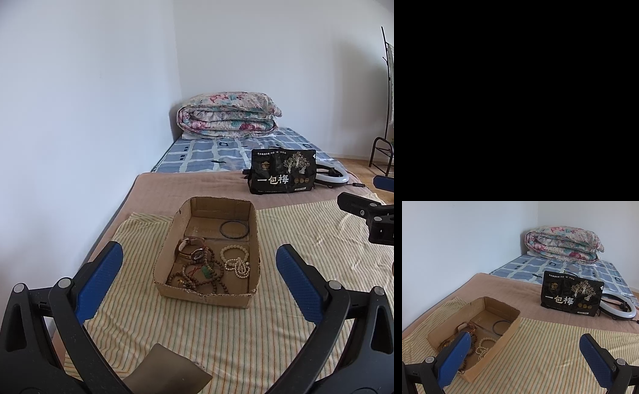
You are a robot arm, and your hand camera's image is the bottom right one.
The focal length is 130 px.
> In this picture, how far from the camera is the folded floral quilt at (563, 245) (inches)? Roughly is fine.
Approx. 43 inches.
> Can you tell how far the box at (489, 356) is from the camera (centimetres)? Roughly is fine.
Approx. 29 centimetres.
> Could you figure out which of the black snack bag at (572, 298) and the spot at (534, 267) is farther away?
The spot at (534, 267).
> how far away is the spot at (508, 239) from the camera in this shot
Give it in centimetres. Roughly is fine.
Approx. 99 centimetres.
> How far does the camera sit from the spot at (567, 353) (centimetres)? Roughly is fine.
Approx. 33 centimetres.
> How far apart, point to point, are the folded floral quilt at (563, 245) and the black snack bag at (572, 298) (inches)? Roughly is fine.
Approx. 31 inches.
